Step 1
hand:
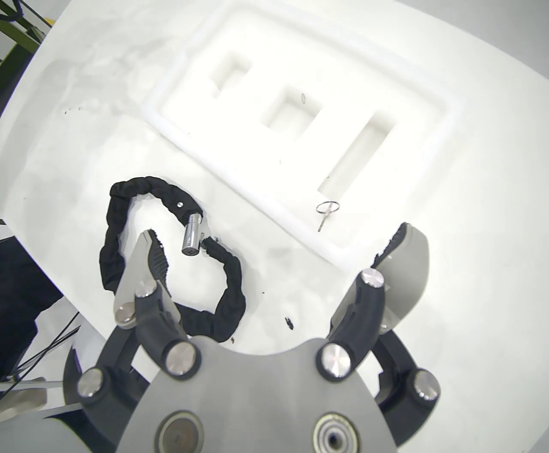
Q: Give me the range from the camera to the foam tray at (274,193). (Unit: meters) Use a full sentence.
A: The distance between the lens and the foam tray at (274,193) is 0.21 m.
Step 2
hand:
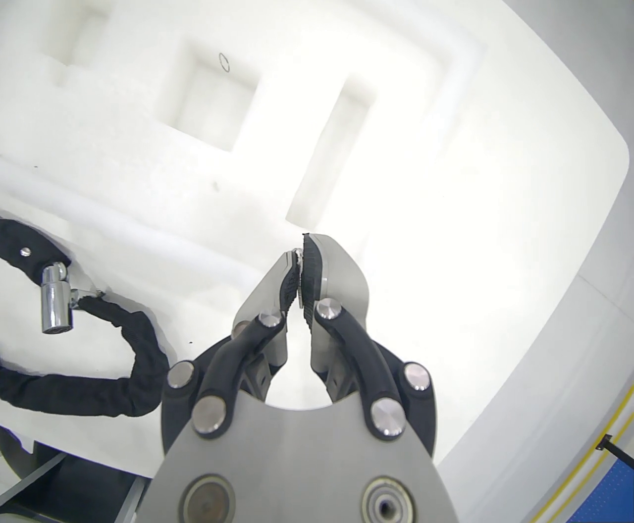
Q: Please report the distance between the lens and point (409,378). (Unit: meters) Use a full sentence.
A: Looking through the camera, point (409,378) is about 0.07 m away.
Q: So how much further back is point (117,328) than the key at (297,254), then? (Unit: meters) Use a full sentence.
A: The distance from the camera to point (117,328) minus the distance to the key at (297,254) comes out to 0.09 m.
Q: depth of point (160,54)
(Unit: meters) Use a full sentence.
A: From where the picture was taken, point (160,54) is about 0.14 m away.
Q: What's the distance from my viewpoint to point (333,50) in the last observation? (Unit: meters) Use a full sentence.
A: The distance from the camera to point (333,50) in the last observation is 0.15 m.
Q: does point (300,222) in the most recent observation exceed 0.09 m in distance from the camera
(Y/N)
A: Y
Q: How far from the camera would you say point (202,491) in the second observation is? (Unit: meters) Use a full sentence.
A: The distance between the lens and point (202,491) in the second observation is 0.05 m.
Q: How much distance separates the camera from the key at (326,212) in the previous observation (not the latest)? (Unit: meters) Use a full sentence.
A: The estimated depth of the key at (326,212) in the previous observation (not the latest) from the camera is 0.20 m.
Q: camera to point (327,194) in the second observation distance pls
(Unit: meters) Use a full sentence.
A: From where the picture was taken, point (327,194) in the second observation is about 0.17 m away.
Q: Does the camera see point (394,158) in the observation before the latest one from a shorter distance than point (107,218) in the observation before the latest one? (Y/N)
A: Y
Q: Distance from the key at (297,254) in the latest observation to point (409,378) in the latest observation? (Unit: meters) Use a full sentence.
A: The estimated distance from the key at (297,254) in the latest observation to point (409,378) in the latest observation is 0.07 m.
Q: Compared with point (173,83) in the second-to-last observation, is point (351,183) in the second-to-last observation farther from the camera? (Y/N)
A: N
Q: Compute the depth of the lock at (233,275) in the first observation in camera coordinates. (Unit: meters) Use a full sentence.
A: Relative to the camera, the lock at (233,275) in the first observation sits at a depth of 0.23 m.
